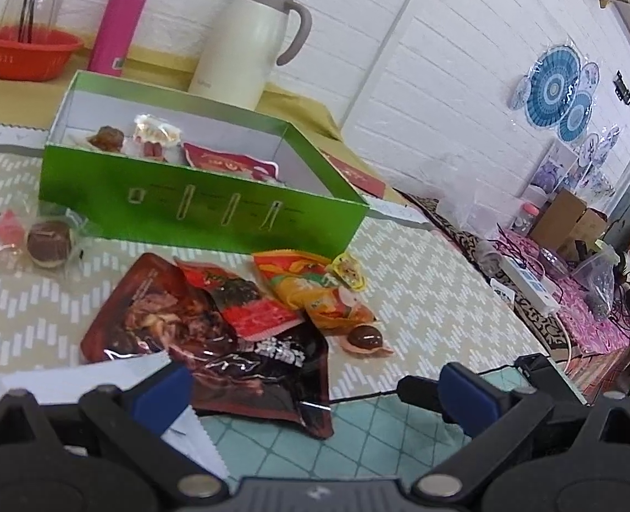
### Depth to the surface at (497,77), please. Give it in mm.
The camera is 1005 millimeters from the surface at (497,77).

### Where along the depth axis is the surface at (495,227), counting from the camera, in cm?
Approximately 108.9 centimeters.

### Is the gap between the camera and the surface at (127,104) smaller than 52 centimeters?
Yes

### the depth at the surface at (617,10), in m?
Approximately 0.988 meters.

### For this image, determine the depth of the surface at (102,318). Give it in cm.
Depth: 20.7 centimeters.

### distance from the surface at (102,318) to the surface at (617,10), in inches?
Close to 68.5 inches.

